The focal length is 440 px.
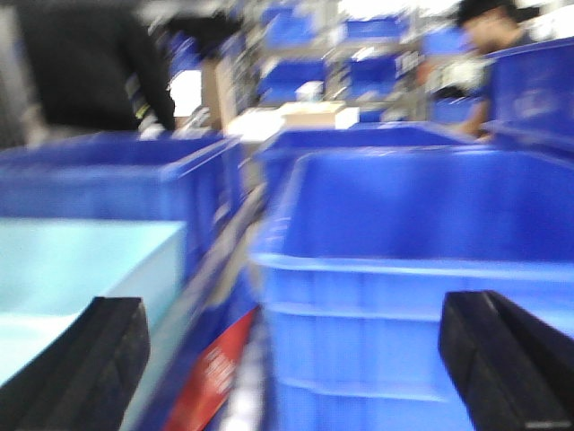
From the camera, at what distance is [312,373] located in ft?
1.034

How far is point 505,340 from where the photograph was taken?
3.79 inches

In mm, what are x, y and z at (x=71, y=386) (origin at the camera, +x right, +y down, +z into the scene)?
(-41, 36, 86)

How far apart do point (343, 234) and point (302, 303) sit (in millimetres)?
401

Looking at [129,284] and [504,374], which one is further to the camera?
[129,284]

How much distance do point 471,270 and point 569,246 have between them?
336mm

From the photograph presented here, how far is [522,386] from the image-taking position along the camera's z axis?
0.083m

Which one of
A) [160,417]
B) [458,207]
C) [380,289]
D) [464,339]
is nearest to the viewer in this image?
[464,339]

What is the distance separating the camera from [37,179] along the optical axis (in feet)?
1.843

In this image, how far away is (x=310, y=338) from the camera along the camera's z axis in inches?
11.97

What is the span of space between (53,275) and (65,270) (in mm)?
17

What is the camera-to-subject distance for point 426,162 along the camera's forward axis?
631mm

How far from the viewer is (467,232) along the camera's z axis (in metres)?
0.644

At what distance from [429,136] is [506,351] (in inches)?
34.86

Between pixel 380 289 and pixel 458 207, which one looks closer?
pixel 380 289

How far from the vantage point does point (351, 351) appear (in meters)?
0.293

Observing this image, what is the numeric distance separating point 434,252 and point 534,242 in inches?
5.61

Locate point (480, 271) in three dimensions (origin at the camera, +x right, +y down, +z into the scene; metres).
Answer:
(0.115, 0.042, 0.265)

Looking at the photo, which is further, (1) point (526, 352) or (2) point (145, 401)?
(2) point (145, 401)

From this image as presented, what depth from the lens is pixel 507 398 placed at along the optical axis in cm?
8.2

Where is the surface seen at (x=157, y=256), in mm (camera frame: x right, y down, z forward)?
(-134, 58, 462)

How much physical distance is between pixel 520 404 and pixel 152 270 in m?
0.411

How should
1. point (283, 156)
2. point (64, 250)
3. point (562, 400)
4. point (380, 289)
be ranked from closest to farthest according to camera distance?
point (562, 400) < point (380, 289) < point (64, 250) < point (283, 156)
